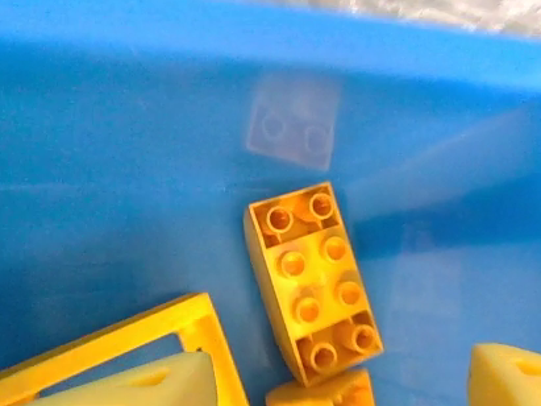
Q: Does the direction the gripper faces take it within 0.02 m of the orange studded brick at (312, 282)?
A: No
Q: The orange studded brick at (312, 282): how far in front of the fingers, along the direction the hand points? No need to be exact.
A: I'd say 3 in.
